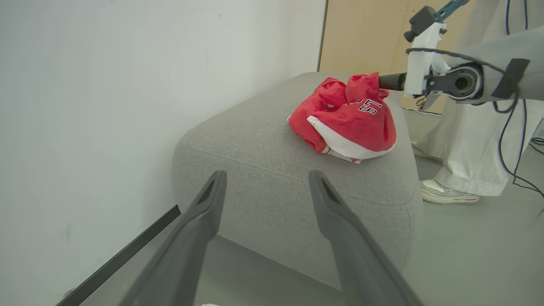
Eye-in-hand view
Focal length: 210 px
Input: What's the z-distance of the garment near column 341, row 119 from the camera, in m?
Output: From the lens, the garment near column 341, row 119 is about 0.324 metres away.
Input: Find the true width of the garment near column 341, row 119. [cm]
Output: Side to side, the width of the garment near column 341, row 119 is about 16.9 centimetres.
